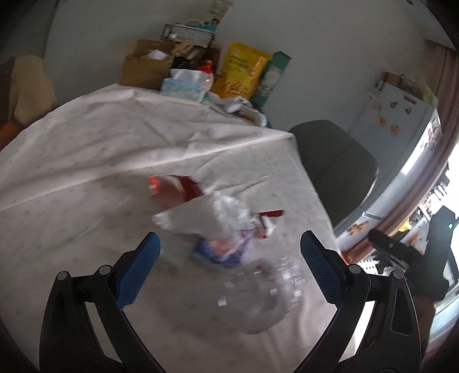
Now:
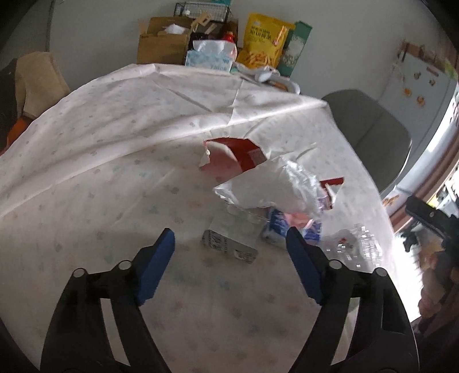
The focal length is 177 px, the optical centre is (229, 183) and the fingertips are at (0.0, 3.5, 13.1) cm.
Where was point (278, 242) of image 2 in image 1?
[203, 263]
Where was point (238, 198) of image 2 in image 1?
[174, 225]
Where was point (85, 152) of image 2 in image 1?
[63, 172]
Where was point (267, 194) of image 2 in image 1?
[195, 224]
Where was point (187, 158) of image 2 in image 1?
[142, 187]
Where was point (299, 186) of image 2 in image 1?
[223, 219]
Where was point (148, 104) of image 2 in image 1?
[119, 132]
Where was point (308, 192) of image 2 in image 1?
[231, 224]
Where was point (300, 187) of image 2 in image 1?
[224, 220]
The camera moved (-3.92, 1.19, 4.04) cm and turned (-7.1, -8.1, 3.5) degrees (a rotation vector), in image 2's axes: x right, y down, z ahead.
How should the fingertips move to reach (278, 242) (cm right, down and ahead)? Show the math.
In image 1: (203, 263)
Lens distortion: too large to triangulate
Estimated depth: about 13.8 cm
Right of the camera: about 4.1 cm
Down from the camera: about 4.9 cm
Offset = (right, down, depth) - fingertips = (4.1, 4.9, 13.8) - (0.0, 3.5, 13.1) = (4.1, 1.4, 0.7) cm
Between the fingers? maybe
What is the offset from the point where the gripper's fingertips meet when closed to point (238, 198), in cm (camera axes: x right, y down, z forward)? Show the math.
In image 1: (174, 225)
Lens distortion: too large to triangulate
Estimated depth: about 14.0 cm
Right of the camera = (x - centre x) * depth / focal length = (238 - 229) * 14.0 / 177 = 0.7 cm
Down from the camera = (y - centre y) * depth / focal length = (198 - 183) * 14.0 / 177 = 1.2 cm
Offset = (right, down, depth) - fingertips = (0.7, 1.2, 14.0) - (0.0, 3.5, 13.1) = (0.7, -2.3, 0.9) cm
Between the fingers? no
